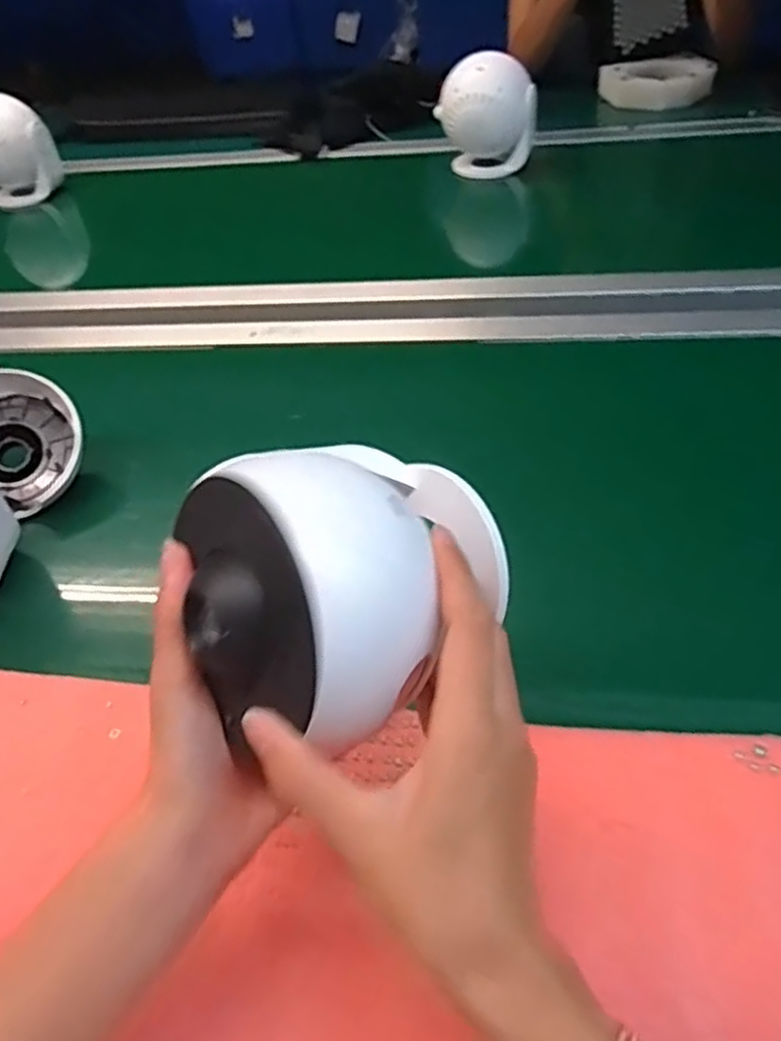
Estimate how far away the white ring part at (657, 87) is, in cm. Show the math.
Endpoints: (597, 91), (715, 77)
Real size ~ 18.0 cm
Apparent size = sqrt((715 - 597)**2 + (91 - 77)**2) = 119 px
Focal length ~ 740 px
Depth = focal length * real size / apparent size = 740 * 18.0 / 119 = 111.9 cm
